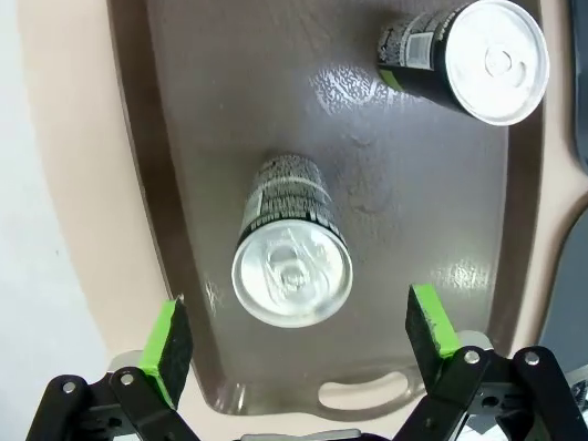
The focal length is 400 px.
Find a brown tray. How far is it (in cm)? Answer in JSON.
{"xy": [245, 36], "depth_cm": 24.1}
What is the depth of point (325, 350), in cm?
33.5
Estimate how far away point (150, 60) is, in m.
0.241
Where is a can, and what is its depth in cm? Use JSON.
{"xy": [292, 268], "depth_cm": 16.8}
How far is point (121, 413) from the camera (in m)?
0.083
